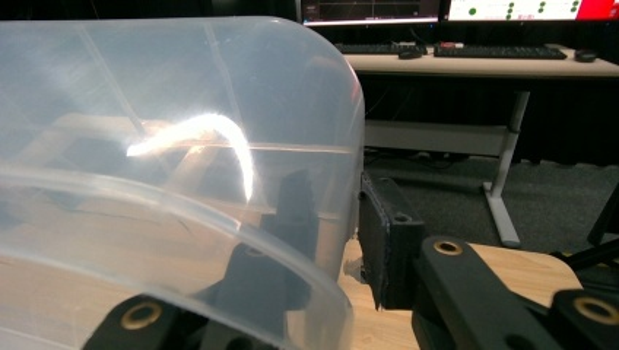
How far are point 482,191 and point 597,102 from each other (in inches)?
31.58

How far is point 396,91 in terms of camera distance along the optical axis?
5.996 ft

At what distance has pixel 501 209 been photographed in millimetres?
1530

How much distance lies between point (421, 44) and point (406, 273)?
158.2cm

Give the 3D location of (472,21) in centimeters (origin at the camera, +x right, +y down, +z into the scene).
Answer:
(69.4, -65.5, 133.8)

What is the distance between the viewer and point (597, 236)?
109.5 centimetres

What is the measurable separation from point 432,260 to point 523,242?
1627 millimetres

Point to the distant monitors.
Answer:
(511, 8)

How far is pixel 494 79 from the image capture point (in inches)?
38.18

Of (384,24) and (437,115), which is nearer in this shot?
(384,24)

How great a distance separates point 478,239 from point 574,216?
555 mm

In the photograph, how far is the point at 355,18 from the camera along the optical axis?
4.834 feet

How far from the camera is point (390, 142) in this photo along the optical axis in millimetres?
1704

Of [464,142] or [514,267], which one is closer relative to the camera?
[514,267]

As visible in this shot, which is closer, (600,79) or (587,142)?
(600,79)

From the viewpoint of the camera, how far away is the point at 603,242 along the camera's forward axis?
113.3 centimetres

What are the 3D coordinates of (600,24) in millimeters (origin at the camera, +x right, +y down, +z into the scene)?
(1176, -610, 1276)

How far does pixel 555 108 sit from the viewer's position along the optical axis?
70.41 inches
